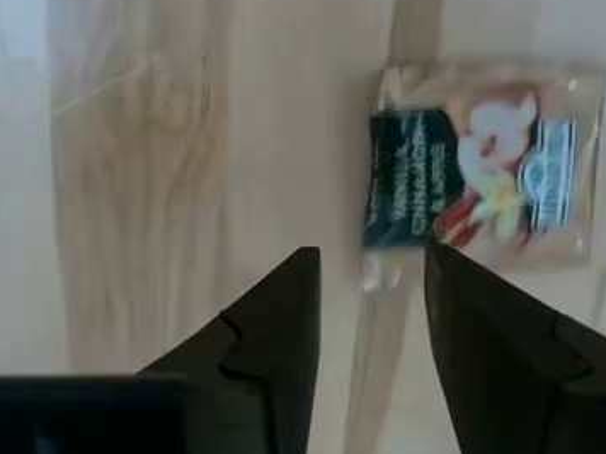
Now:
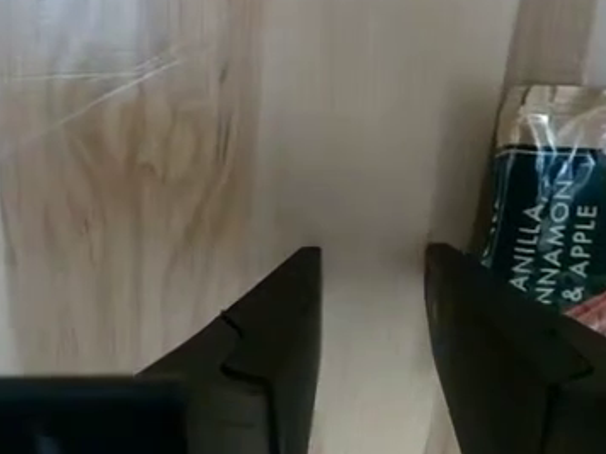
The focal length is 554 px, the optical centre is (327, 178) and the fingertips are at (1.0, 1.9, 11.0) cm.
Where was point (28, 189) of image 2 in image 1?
[71, 140]
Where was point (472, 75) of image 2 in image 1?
[354, 66]
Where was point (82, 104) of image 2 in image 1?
[111, 78]
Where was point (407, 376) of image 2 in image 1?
[338, 279]
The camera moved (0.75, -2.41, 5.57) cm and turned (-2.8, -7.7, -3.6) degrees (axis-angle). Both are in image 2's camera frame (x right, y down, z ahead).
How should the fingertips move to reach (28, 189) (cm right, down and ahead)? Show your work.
Same point in image 1: (71, 140)
Lens distortion: small
Without the rotation = (71, 140) rotated by (2.8, 7.7, 3.6) degrees = (159, 102)
Shift in x = 159 - 28 = 131 px
Pixels from centre = 159 - 327 = -168 px
Depth = (focal length * move right - pixels from centre * move ahead) / shift = (554 * 0.75 - (-168) * 5.57) / 131 = (415.5 - (-935.76)) / 131 = 1351.26 / 131 = 10.3 cm
Right of the camera = (x - centre x) * depth / focal length = (28 - 327) * 10.3 / 554 = -5.6 cm
Down from the camera = (y - centre y) * depth / focal length = (189 - 178) * 10.3 / 554 = 0.2 cm
Offset = (right, down, depth) - fingertips = (-5.6, 0.2, 10.3) - (1.0, 1.9, 11.0) = (-6.6, -1.7, -0.7) cm
Between the fingers? no
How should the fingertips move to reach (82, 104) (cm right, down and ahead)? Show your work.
Same point in image 1: (111, 78)
Lens distortion: small
Without the rotation = (111, 78) rotated by (2.8, 7.7, 3.6) degrees = (198, 44)
Shift in x = 198 - 82 = 116 px
Pixels from centre = 198 - 327 = -129 px
Depth = (focal length * move right - pixels from centre * move ahead) / shift = (554 * 0.75 - (-129) * 5.57) / 116 = (415.5 - (-718.53)) / 116 = 1134.03 / 116 = 9.8 cm
Right of the camera = (x - centre x) * depth / focal length = (82 - 327) * 9.8 / 554 = -4.3 cm
Down from the camera = (y - centre y) * depth / focal length = (104 - 178) * 9.8 / 554 = -1.3 cm
Offset = (right, down, depth) - fingertips = (-4.3, -1.3, 9.8) - (1.0, 1.9, 11.0) = (-5.3, -3.2, -1.2) cm
Between the fingers? no
